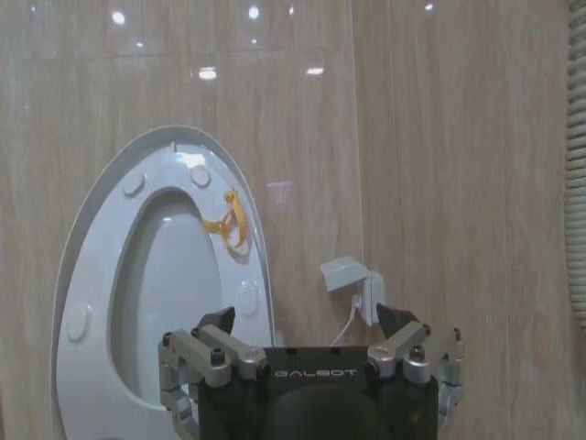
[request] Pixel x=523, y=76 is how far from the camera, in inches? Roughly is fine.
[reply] Close to 13 in.
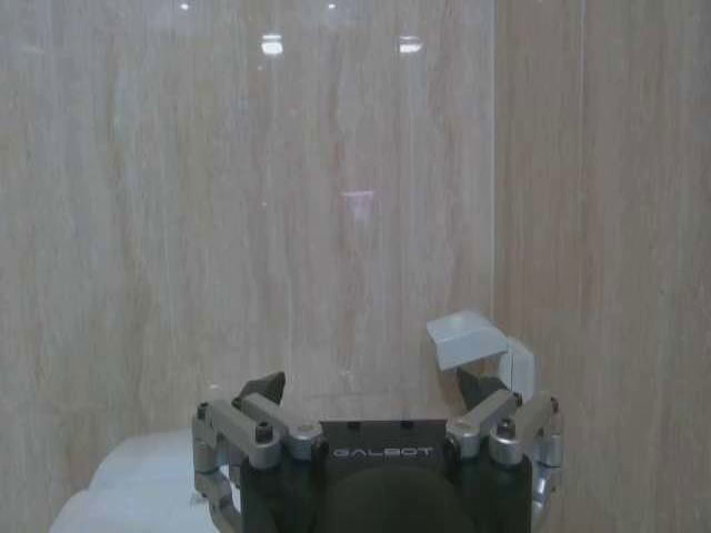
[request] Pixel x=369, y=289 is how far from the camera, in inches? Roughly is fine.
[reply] Close to 27 in.
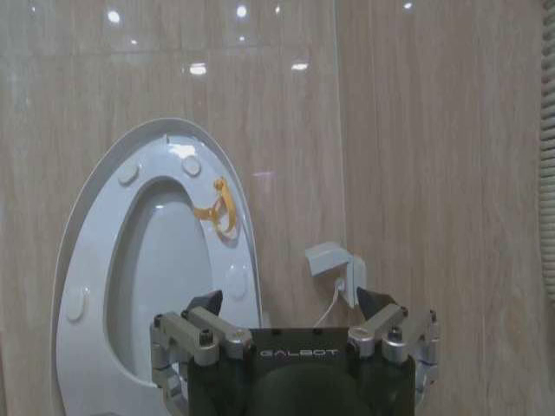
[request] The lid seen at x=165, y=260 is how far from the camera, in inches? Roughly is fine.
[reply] Close to 23 in.
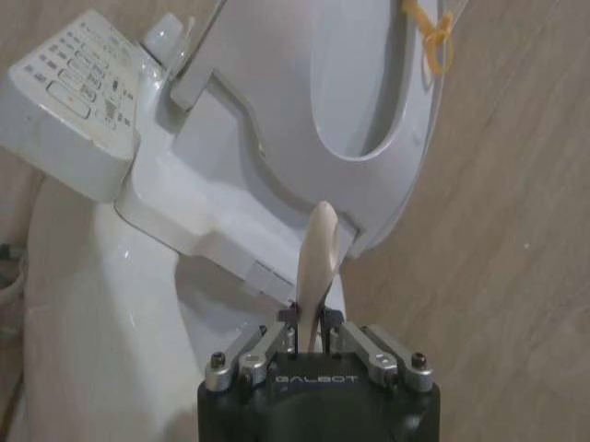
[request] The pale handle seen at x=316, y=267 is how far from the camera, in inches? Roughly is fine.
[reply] Close to 7 in.
